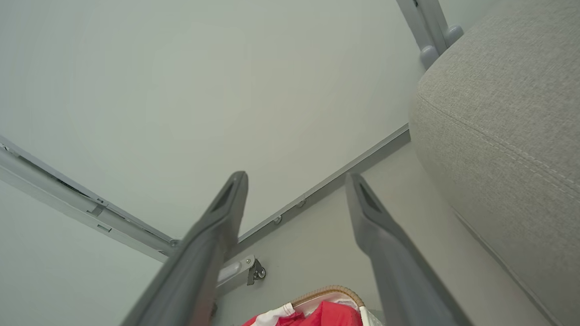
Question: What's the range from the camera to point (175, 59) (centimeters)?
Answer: 54.8

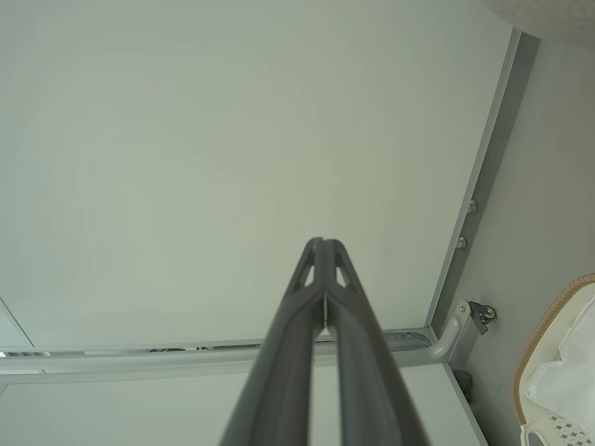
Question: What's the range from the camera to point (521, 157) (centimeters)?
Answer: 60.5

